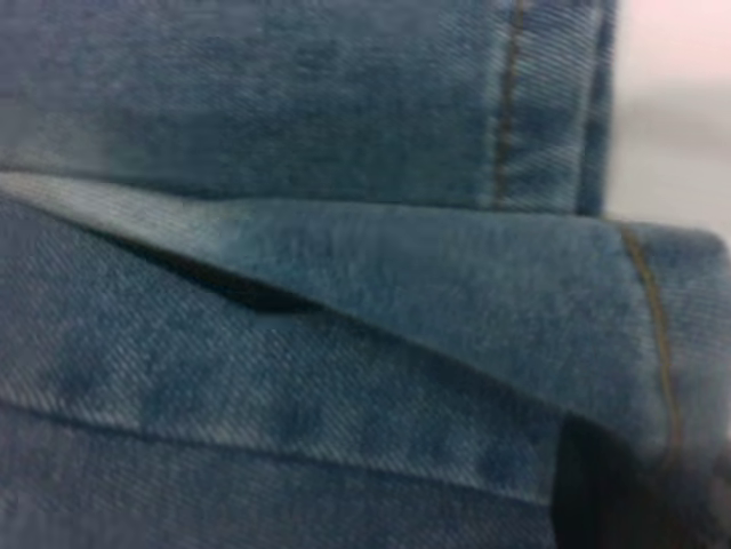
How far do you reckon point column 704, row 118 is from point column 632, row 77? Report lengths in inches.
around 0.8 in

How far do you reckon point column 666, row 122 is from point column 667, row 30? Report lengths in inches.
around 0.9 in

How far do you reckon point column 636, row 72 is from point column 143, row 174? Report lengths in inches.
around 4.9 in

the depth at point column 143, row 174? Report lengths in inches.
around 7.1 in

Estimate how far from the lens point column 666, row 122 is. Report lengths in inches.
around 6.6 in

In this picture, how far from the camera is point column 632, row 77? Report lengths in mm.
around 169 mm

